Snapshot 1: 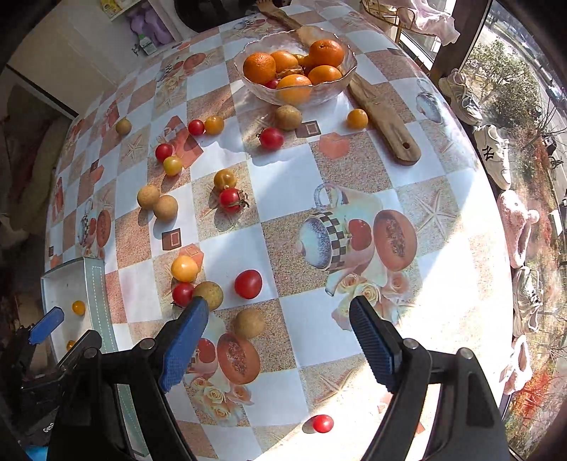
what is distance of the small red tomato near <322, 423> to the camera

Roughly 141 millimetres.

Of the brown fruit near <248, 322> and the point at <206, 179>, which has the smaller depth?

The brown fruit near <248, 322>.

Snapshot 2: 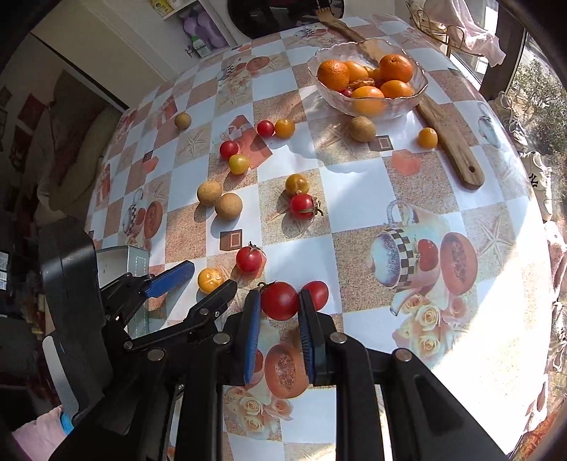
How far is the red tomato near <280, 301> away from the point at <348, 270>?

Roughly 80 millimetres.

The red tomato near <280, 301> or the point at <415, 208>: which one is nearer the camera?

The red tomato near <280, 301>.

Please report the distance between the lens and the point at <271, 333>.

Roughly 177 millimetres.

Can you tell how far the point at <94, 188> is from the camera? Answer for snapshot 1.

Roughly 247 millimetres.

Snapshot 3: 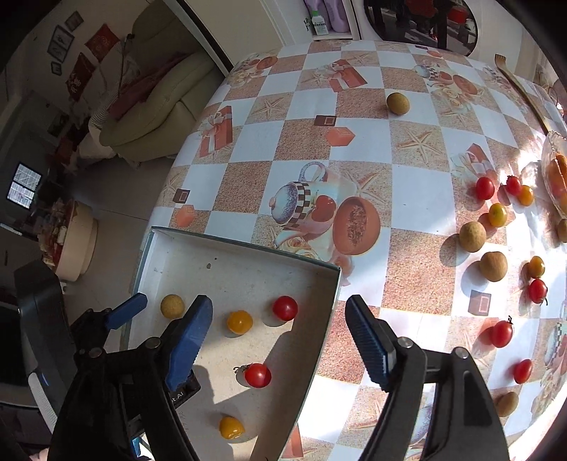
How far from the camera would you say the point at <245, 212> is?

Roughly 223 millimetres.

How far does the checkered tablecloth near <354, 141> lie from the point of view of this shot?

Roughly 201 millimetres.

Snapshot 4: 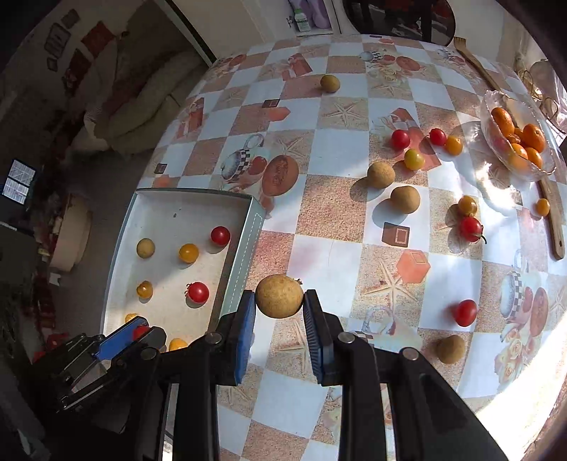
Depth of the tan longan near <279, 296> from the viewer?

Roughly 108 millimetres.

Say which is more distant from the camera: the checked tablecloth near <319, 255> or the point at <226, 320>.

The checked tablecloth near <319, 255>.

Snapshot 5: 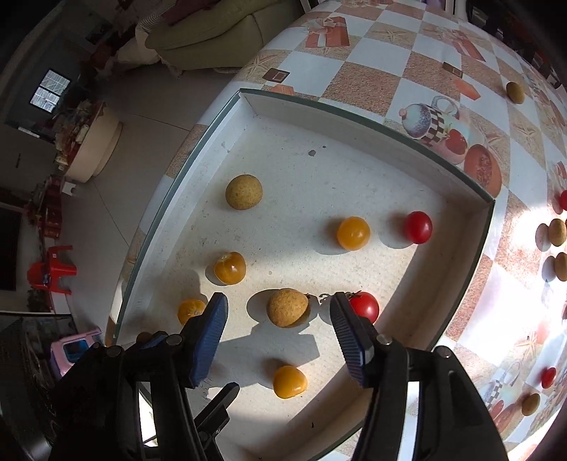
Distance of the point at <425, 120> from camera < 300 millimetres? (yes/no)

Yes.

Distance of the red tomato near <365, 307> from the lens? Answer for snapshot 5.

Roughly 113 millimetres.

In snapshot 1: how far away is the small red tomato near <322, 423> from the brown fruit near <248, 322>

Roughly 119 millimetres.

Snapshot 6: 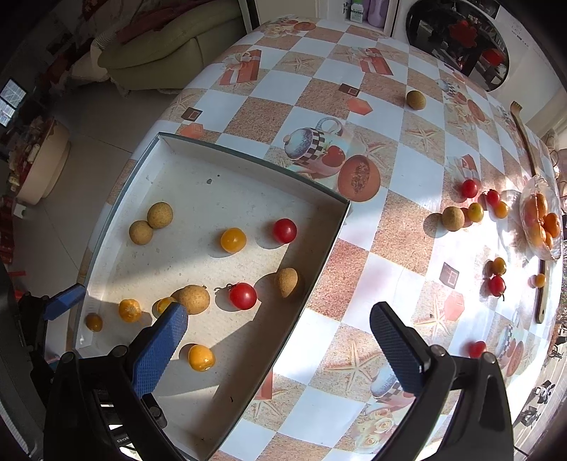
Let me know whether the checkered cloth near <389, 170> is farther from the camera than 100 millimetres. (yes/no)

Yes.

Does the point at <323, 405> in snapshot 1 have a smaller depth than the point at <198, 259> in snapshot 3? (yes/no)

Yes.

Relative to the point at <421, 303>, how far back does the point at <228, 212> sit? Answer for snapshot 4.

Roughly 86 millimetres.

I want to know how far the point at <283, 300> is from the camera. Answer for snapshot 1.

Roughly 178 millimetres.

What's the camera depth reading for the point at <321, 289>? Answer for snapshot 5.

Roughly 140 millimetres.

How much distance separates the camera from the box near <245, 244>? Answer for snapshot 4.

Roughly 190 millimetres.

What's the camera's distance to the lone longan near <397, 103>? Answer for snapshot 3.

Roughly 174 millimetres.

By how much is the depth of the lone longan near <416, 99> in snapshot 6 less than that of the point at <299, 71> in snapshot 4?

90 millimetres.

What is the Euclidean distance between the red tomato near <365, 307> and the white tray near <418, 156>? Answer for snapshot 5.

Roughly 98 millimetres.

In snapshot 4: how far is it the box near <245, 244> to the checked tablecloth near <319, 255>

Roughly 67 millimetres.

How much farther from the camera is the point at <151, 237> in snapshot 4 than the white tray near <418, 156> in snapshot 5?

165 millimetres.

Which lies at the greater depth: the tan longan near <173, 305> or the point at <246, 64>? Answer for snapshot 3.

The point at <246, 64>.

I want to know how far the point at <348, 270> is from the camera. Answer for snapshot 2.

Roughly 168 millimetres.

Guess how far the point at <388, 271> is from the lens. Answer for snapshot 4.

Roughly 168 millimetres.

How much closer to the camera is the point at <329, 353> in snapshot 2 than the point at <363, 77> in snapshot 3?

152 millimetres.

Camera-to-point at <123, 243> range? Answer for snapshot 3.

Roughly 1252 millimetres.

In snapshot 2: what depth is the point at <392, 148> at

Roughly 177 millimetres.

